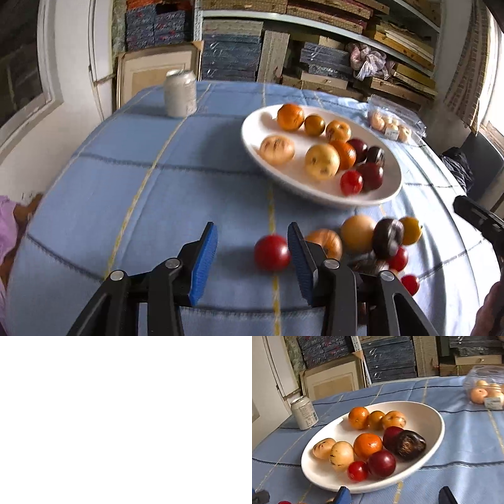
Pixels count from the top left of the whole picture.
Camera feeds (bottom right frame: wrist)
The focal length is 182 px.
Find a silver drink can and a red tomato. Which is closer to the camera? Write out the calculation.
Silver drink can: at (305, 413), depth ≈ 46.0 cm
Red tomato: at (356, 471), depth ≈ 24.3 cm
Comparison: 24.3 < 46.0
Closer: red tomato
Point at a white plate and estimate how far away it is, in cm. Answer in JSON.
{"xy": [432, 419], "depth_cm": 32.0}
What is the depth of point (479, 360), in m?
1.065
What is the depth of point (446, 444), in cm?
29.4
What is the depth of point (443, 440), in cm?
30.5
